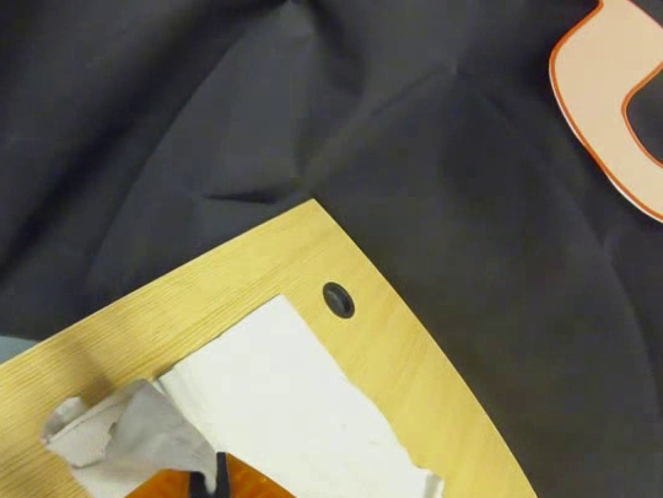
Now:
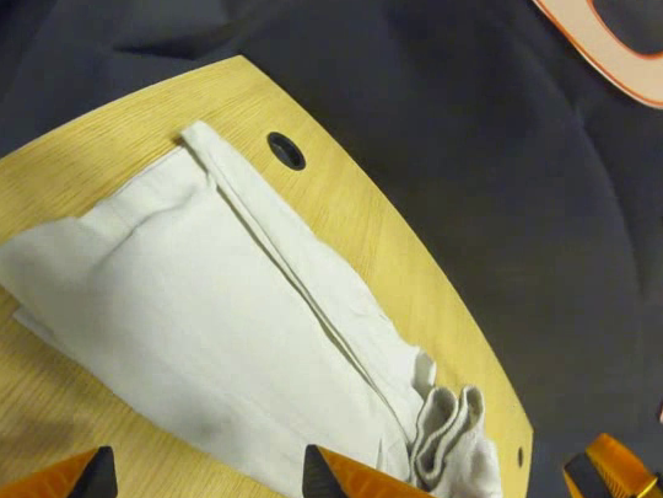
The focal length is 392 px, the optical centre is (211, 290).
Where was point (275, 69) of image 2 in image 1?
[341, 212]
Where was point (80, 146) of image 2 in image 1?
[148, 306]
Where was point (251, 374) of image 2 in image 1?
out of view
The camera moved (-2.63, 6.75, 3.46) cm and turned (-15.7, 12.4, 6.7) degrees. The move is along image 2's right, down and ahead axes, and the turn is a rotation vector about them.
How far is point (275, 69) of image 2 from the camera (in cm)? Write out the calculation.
In image 1: (341, 212)
Lens distortion: too large to triangulate
Depth: about 48.9 cm
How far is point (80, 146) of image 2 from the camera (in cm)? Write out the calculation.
In image 1: (148, 306)
Lens distortion: too large to triangulate
Depth: about 28.9 cm
